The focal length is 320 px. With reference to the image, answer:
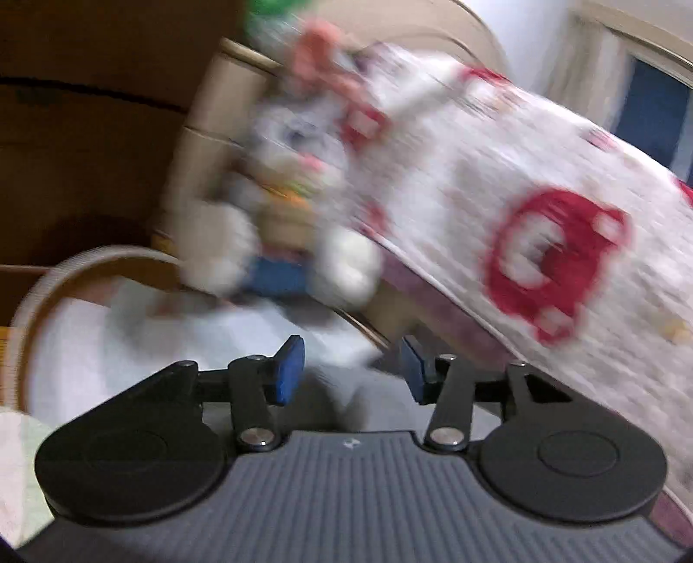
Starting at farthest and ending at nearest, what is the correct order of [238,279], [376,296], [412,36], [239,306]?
[412,36] > [376,296] > [239,306] > [238,279]

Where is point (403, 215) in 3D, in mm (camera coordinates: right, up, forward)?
(86, 95, 521)

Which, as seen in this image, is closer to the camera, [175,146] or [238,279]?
[175,146]

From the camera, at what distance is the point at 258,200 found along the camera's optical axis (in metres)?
0.42

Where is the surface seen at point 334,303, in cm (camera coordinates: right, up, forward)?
(-2.4, -4.5, 48.7)

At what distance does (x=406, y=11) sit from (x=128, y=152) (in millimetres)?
948

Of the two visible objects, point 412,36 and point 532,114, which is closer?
point 532,114

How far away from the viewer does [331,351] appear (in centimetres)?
48.5

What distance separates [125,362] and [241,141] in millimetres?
384

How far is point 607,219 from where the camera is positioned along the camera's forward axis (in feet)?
1.20

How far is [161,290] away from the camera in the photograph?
0.33 meters

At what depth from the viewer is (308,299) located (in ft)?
1.93

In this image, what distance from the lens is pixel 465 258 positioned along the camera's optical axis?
0.51 meters

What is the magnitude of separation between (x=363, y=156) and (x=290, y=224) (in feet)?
0.88

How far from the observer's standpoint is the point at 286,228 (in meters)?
0.42

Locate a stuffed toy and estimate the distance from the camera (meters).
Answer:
(286,208), 0.416 meters

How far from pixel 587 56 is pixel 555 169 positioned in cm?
283.8

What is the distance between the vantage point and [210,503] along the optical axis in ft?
0.14
